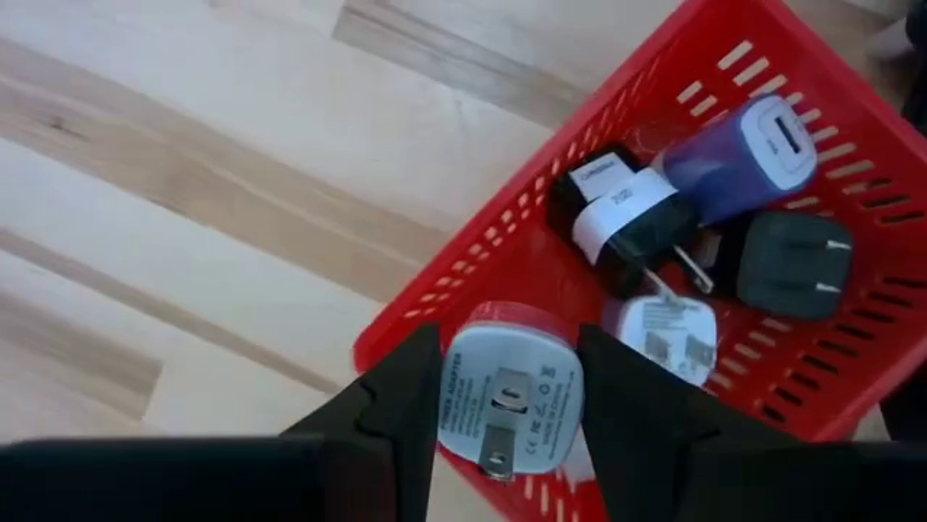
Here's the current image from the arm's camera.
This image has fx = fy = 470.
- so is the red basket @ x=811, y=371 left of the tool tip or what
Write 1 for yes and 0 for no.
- 0
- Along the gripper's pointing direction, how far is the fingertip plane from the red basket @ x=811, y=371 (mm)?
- about 27 millimeters
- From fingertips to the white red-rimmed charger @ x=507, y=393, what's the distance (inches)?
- about 0.7 inches
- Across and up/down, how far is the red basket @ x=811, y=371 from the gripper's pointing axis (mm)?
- right 96 millimeters / down 26 millimeters
